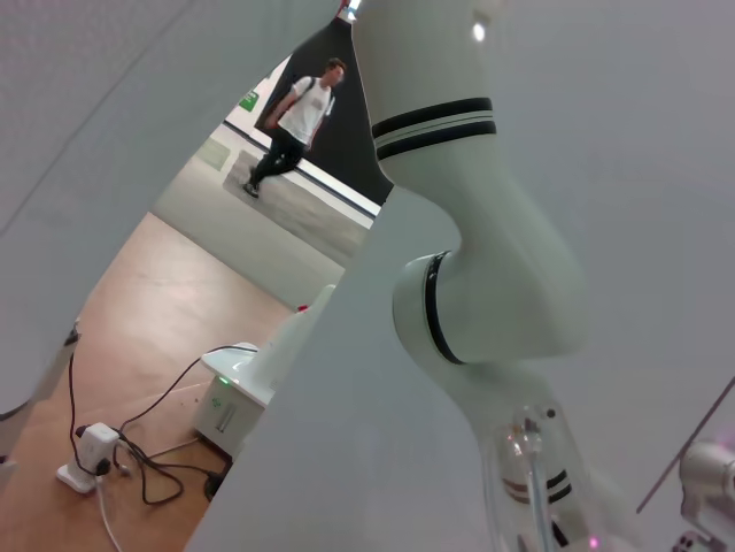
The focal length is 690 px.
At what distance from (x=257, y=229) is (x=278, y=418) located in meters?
3.862

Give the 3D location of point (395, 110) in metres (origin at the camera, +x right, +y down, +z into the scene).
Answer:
(0.012, -0.096, 0.397)

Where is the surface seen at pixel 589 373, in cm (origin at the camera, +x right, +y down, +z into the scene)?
(21.5, 9.4, 69.9)

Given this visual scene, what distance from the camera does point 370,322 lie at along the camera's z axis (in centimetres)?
78.2

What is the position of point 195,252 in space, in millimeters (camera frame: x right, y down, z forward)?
(-928, -138, 3611)

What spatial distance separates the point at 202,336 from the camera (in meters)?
2.791

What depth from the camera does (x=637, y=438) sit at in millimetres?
681

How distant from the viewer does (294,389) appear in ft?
2.672

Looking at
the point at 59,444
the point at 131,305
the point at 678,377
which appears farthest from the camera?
the point at 131,305

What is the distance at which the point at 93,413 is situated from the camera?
6.584 ft

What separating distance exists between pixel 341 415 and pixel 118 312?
6.699ft

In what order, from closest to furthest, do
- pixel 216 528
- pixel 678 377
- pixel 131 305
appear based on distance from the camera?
pixel 678 377 → pixel 216 528 → pixel 131 305

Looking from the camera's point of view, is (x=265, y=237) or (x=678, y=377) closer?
(x=678, y=377)

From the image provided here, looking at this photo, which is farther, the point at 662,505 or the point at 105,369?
the point at 105,369

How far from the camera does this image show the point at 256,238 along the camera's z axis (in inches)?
172.82

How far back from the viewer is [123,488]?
1794 millimetres

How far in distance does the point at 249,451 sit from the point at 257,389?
1269 millimetres

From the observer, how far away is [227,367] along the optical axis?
212.2 cm

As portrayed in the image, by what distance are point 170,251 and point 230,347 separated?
4.312 ft

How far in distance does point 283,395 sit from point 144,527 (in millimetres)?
1110

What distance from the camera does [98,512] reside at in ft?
5.539

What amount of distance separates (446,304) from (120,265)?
2809mm
